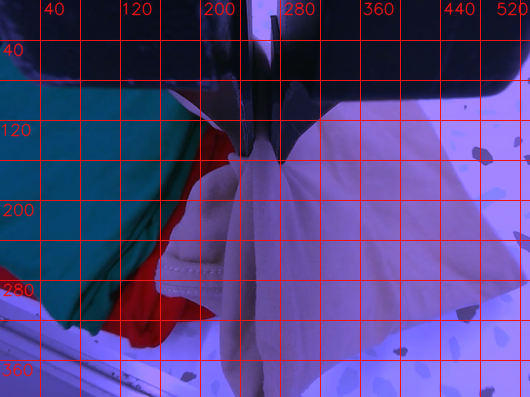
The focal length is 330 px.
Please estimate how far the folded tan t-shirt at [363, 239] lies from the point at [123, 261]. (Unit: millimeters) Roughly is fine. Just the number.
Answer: 166
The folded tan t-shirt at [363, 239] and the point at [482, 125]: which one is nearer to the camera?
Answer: folded tan t-shirt at [363, 239]
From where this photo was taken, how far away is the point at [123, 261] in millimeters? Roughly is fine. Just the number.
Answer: 225
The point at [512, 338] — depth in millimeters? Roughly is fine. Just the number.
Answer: 239
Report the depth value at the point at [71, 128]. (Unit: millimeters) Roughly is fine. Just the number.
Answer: 259
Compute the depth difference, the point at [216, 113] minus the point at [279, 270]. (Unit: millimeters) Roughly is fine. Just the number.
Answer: -31
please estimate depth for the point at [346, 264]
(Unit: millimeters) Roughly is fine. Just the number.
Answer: 190
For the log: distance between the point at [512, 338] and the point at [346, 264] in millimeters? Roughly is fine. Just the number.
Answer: 160
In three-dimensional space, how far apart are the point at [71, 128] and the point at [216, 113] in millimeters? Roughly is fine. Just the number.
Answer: 222
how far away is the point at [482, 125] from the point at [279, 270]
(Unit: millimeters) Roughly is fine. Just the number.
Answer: 275
